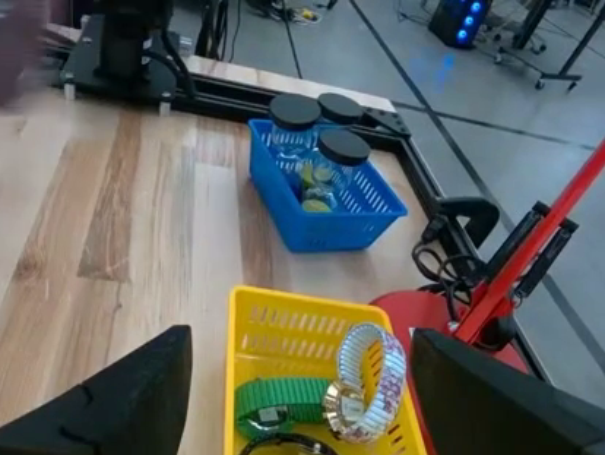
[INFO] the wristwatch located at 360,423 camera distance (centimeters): 28.1
